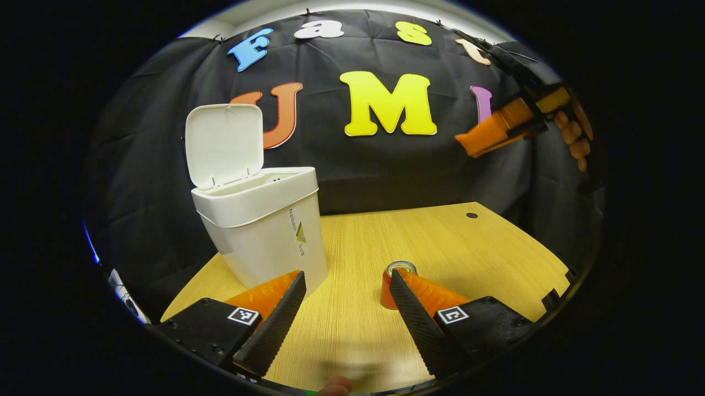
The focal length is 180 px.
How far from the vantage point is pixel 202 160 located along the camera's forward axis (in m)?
0.237

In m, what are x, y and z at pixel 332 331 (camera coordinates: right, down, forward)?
(-0.032, 0.252, 0.224)

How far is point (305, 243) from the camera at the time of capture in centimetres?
28.4

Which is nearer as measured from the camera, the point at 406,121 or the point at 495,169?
the point at 406,121

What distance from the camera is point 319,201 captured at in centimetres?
64.1

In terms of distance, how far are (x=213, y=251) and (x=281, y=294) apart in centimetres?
81.6

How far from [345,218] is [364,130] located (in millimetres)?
361

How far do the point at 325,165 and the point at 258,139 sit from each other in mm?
260

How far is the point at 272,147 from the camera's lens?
1.777ft

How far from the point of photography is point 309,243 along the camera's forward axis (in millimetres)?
295

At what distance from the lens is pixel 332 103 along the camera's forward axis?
19.80 inches

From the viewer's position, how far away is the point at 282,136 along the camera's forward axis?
0.531m

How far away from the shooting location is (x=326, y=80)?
1.554 ft

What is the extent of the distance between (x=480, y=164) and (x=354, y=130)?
1.829 ft

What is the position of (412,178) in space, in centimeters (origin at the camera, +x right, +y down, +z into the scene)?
(22.7, -9.9, 61.7)

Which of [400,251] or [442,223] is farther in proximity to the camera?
[442,223]

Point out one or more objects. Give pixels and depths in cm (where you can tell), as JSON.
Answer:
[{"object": "light wooden desktop", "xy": [474, 242], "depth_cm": 42.3}, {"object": "pop can", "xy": [387, 295]}, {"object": "white garbage bin", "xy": [264, 231], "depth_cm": 20.7}]

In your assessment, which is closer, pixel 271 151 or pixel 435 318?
pixel 435 318
